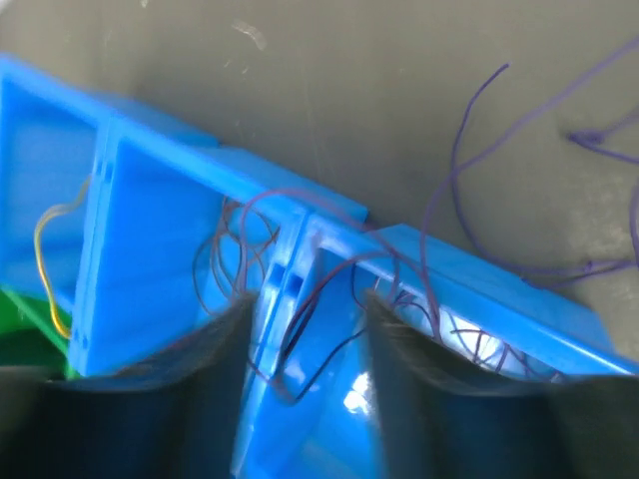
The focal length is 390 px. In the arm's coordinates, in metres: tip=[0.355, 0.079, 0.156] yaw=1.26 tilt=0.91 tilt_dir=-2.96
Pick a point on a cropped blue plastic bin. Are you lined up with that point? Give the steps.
Cropped blue plastic bin: pixel (324, 436)
Spot straight below the gripper: (417, 255)
Offset right in the image: about -0.072 m
Offset up in the image: about -0.159 m
Image right, in the arm's axes = (cos(yaw), sin(yaw)) = (cos(1.26), sin(1.26)) = (0.306, 0.952)
Image up, in the arm's axes = (-sin(yaw), cos(yaw)) = (-0.952, 0.306)
Move = offset right * image right + offset up * image up = -0.072 * (0.306, 0.952) + (-0.159) * (-0.952, 0.306) = (0.129, -0.117) m
New position = tip + move = (0.355, 0.079) + (0.129, -0.117) = (0.484, -0.038) m
Length of the move = sqrt(0.129^2 + (-0.117)^2) = 0.174 m
Lined up (within 0.02 m)? 0.174 >= 0.02, so no
